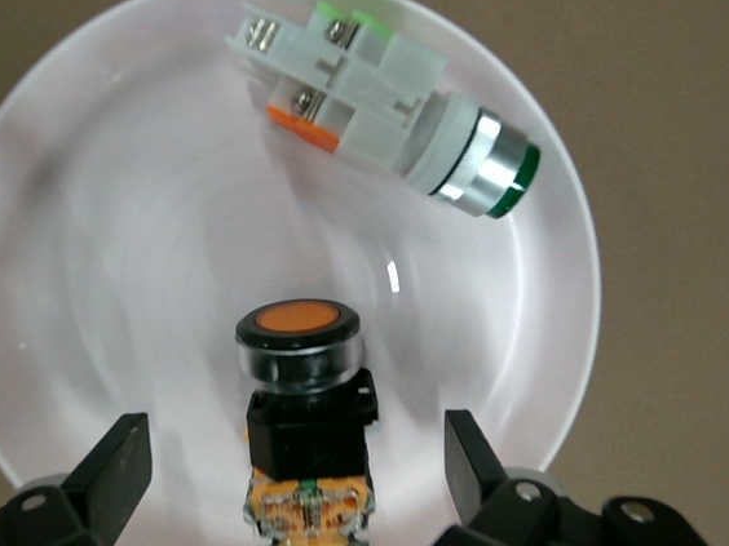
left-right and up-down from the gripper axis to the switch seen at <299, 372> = 0.1 inches right, then 1.2 inches up
